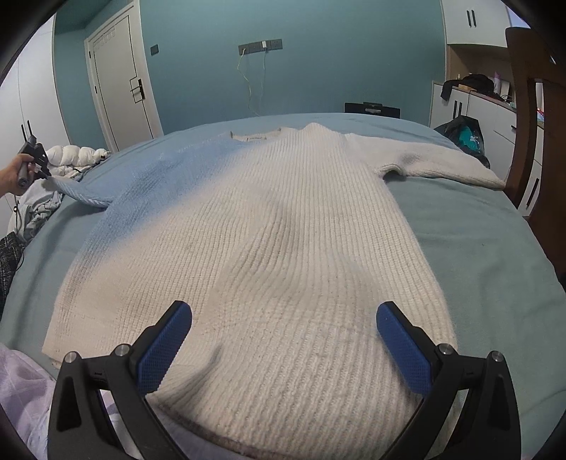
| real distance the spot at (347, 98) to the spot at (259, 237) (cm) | 167.0 |
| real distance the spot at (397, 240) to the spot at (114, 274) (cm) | 29.8 |
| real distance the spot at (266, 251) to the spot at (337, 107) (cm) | 167.3 |
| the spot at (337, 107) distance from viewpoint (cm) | 142.9 |
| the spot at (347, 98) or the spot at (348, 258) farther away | spot at (347, 98) |
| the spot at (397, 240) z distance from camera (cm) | 17.6 |
